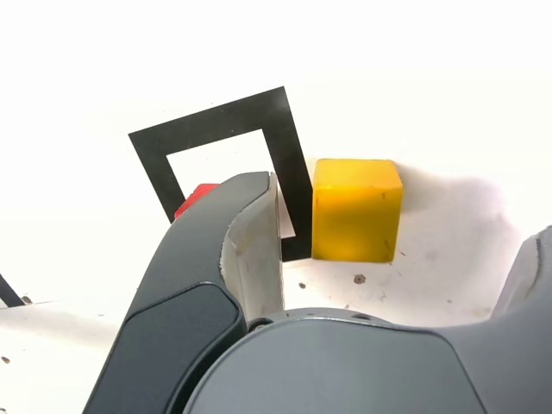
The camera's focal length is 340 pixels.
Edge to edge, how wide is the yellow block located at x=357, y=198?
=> ~3.8 cm
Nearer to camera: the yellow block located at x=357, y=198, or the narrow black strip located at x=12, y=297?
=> the yellow block
